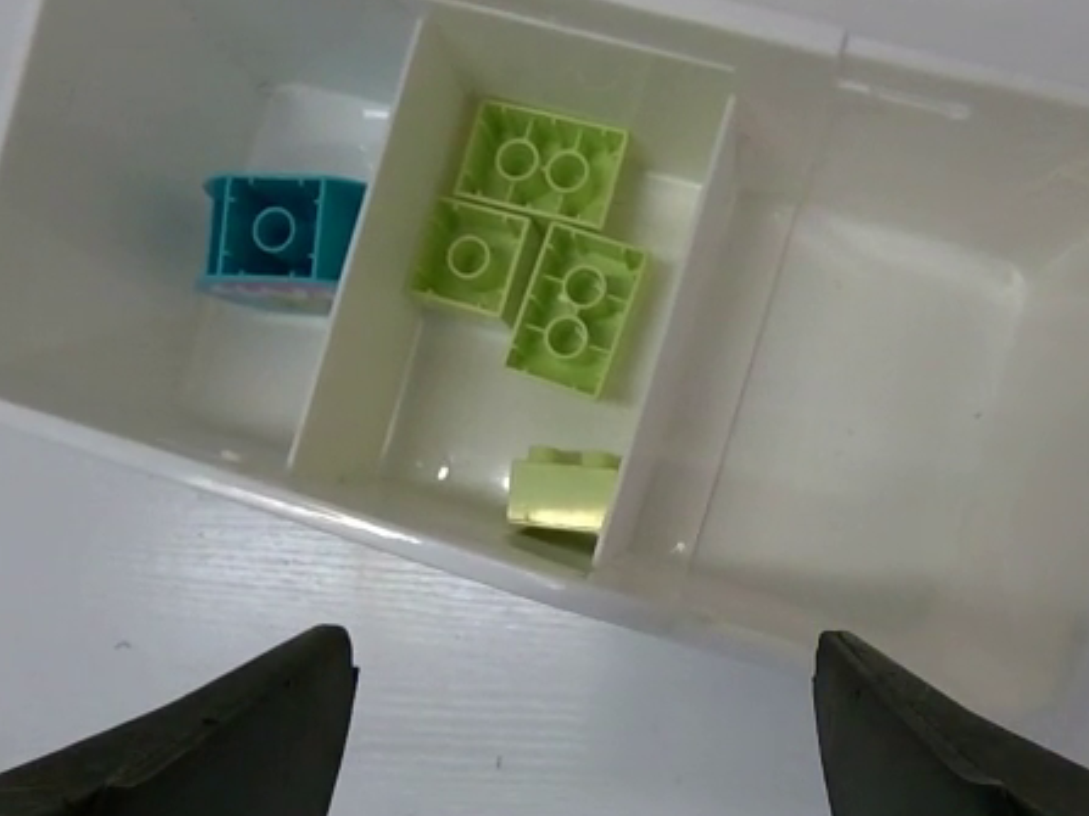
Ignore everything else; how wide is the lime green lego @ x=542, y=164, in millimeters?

29 mm

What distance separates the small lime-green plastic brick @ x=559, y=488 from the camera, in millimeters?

277 mm

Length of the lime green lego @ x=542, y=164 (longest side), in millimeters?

46 mm

